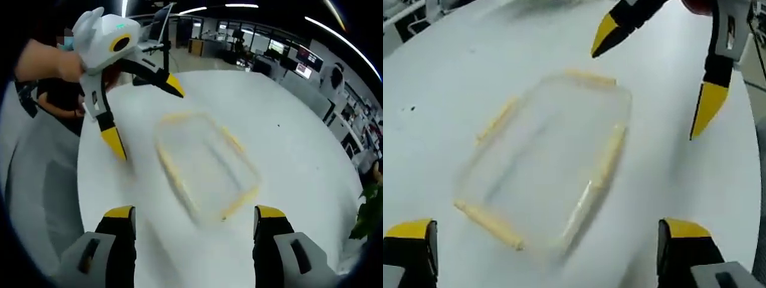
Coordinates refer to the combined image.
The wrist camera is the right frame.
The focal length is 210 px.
<question>Taking 50cm as the threshold, is the white round worktop at [412, 130] beyond it from the camera?</question>
<answer>nope</answer>
<question>Say the depth of the spot at pixel [447, 0]. Roughly is fine.</question>
<answer>around 164cm</answer>
<question>Which sits further from the lens, the spot at pixel [431, 138] or the spot at pixel [614, 249]?</question>
<answer>the spot at pixel [431, 138]</answer>
<question>please estimate depth for the spot at pixel [495, 163]
Roughly is fine.</question>
<answer>around 25cm</answer>
<question>Quick one: the spot at pixel [393, 46] or the spot at pixel [386, 216], which is farther out from the camera?</question>
<answer>the spot at pixel [393, 46]</answer>
<question>How far does the spot at pixel [519, 184] lie from the point of view of this shot? Roughly is fine.</question>
<answer>around 23cm</answer>
